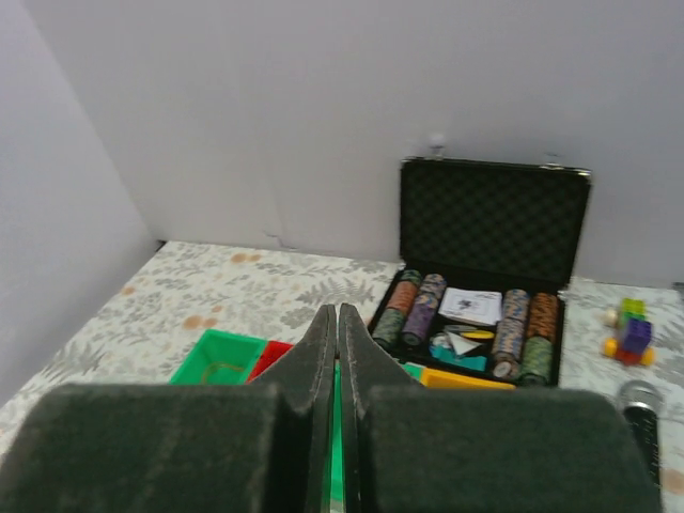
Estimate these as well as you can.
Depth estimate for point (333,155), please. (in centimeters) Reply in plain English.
From where the picture was taken, point (333,155) is about 79.4cm away.
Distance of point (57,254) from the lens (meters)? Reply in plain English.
The camera sees point (57,254) at a depth of 0.868m.
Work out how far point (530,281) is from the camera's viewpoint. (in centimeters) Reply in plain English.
In camera coordinates, point (530,281) has a depth of 72.3cm.
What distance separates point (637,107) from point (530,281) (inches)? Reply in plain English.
distance from point (637,107) to point (530,281) is roughly 11.9in
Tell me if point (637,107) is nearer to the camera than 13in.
No
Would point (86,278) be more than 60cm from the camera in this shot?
Yes
